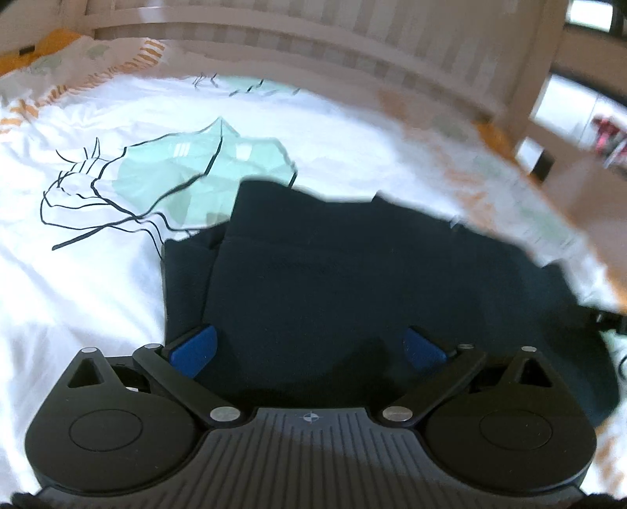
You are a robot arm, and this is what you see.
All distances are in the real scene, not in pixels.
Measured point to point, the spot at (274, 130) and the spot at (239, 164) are thirteen centimetres apart.
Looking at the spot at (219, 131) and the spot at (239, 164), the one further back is the spot at (219, 131).
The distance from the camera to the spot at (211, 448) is five centimetres.
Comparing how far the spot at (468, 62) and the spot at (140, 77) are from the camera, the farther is the spot at (468, 62).
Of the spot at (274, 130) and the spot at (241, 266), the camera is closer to the spot at (241, 266).
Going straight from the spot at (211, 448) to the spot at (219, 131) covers thirty-nine centimetres.
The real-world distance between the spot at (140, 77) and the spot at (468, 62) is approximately one hundred thirteen centimetres.
